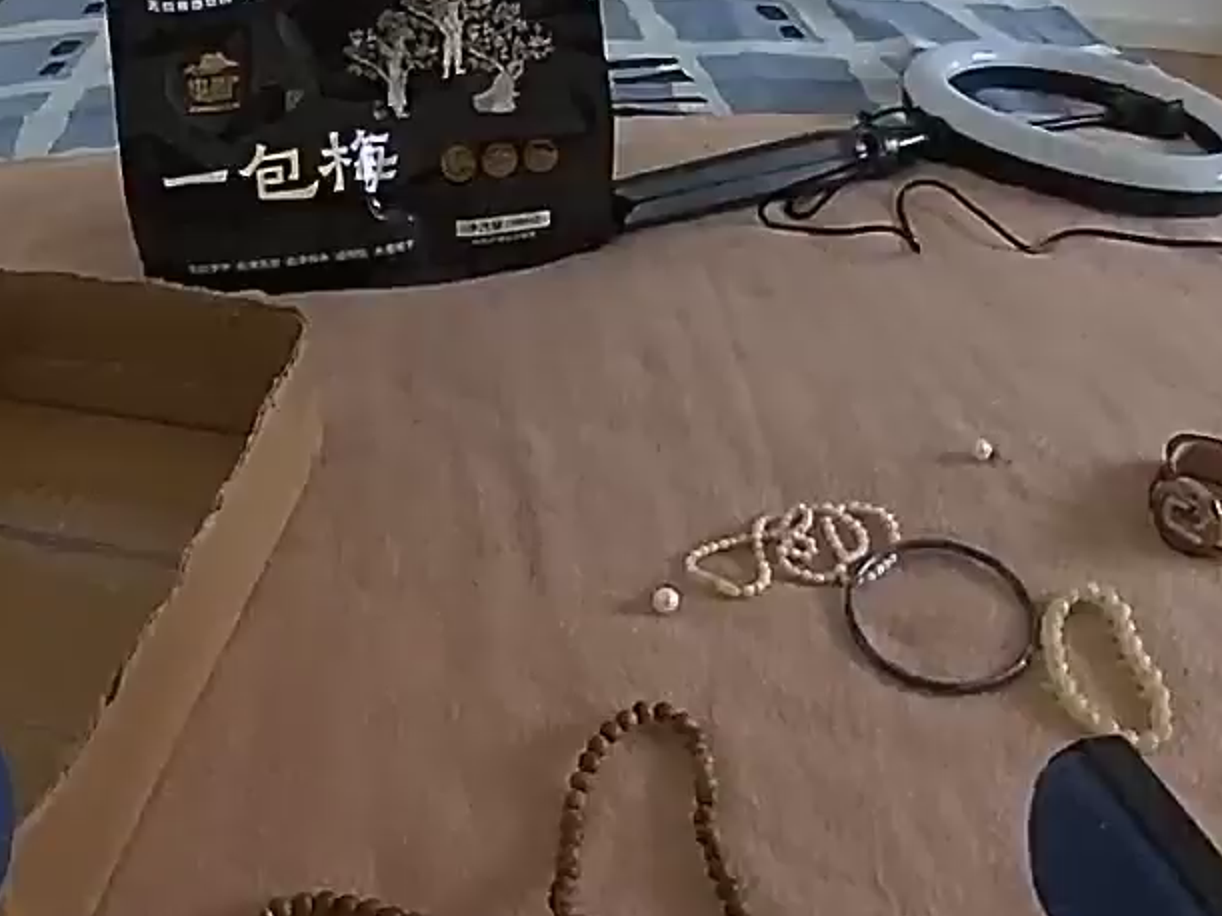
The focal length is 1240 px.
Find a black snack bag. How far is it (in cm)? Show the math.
Pixel: (321, 121)
Edges: (121, 133), (608, 102)
Size in the image = √((608 - 121)² + (133 - 102)²) = 488 px
True size ≈ 23.4 cm
Depth = focal length · true size / size in the image = 1240 · 23.4 / 488 = 59.5 cm
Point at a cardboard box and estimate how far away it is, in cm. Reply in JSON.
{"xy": [21, 519], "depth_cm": 44.1}
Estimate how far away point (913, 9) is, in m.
1.009
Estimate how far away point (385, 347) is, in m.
0.549
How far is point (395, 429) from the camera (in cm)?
49.9
